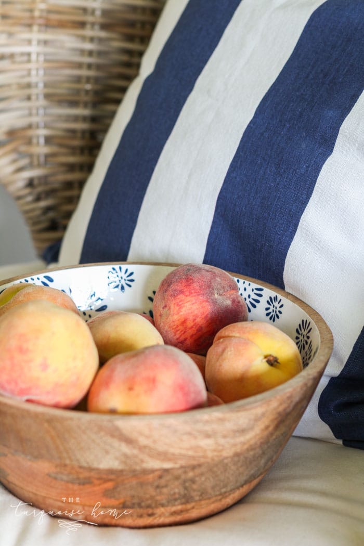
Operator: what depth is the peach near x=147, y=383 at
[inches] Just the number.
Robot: 19.8
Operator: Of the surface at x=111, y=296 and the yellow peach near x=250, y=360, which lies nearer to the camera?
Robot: yellow peach near x=250, y=360
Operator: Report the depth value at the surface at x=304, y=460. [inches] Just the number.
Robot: 24.0
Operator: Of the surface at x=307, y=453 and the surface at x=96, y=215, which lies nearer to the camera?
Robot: surface at x=307, y=453
